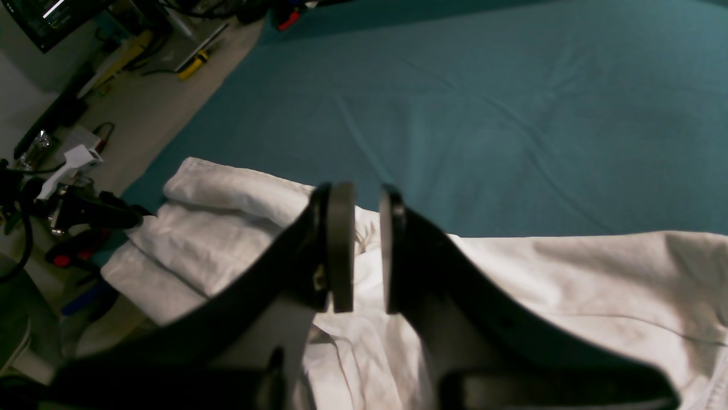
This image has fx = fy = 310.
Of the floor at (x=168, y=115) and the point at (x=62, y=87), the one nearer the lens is the floor at (x=168, y=115).
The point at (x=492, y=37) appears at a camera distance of 41.5 cm.
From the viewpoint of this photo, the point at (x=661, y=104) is 28.2 cm away.
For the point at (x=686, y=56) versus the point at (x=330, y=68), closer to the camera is the point at (x=686, y=56).
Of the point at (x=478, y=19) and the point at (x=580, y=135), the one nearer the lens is the point at (x=580, y=135).
